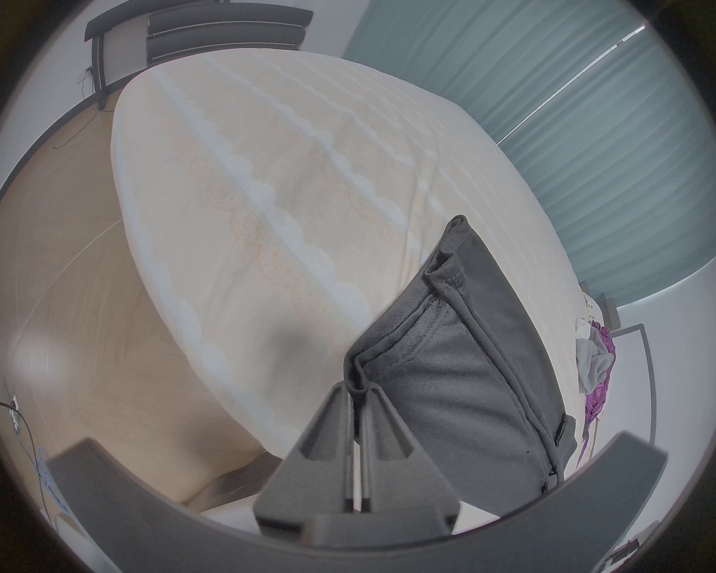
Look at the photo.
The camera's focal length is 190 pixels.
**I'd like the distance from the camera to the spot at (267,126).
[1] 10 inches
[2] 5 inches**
2

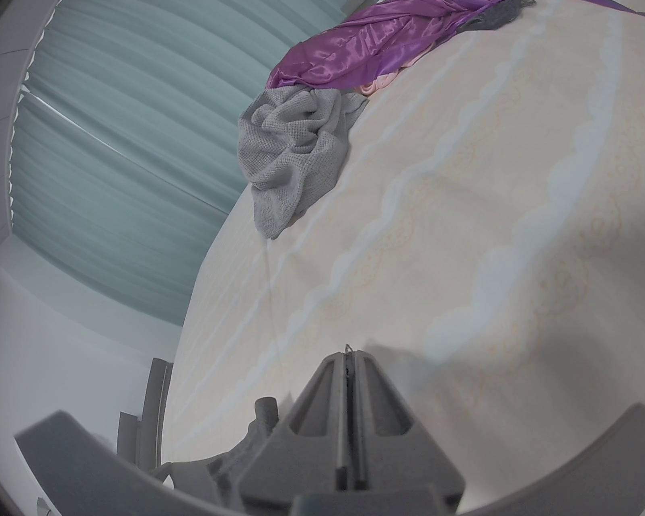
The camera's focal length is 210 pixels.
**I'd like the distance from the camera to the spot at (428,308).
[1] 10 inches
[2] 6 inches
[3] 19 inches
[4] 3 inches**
4

